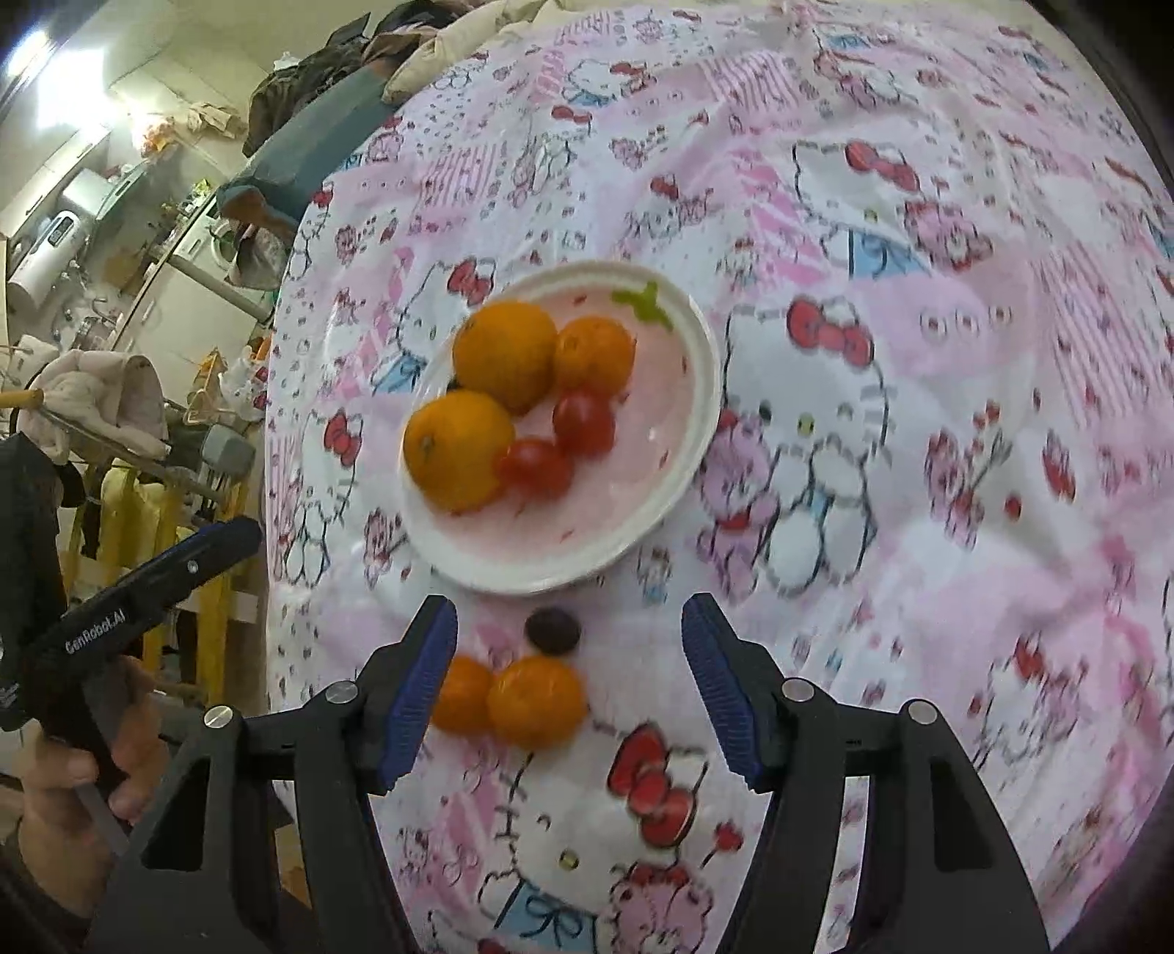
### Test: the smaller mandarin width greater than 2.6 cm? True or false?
true

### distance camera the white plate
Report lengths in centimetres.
18.0 cm

